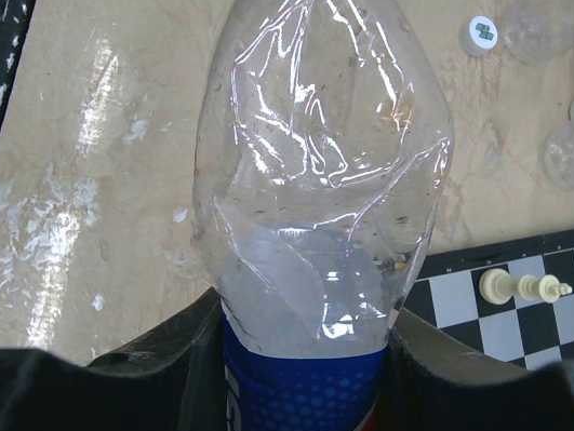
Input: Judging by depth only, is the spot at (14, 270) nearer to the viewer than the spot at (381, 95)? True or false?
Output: false
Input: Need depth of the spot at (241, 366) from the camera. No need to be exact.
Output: From the lens, the spot at (241, 366) is about 86 millimeters away.
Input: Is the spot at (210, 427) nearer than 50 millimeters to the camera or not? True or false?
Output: false
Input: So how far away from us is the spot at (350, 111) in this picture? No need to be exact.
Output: The spot at (350, 111) appears at a camera distance of 75 millimeters.
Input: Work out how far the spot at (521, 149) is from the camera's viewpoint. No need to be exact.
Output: Relative to the camera, the spot at (521, 149) sits at a depth of 358 millimeters.
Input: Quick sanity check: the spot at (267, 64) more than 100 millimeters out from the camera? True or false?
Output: false
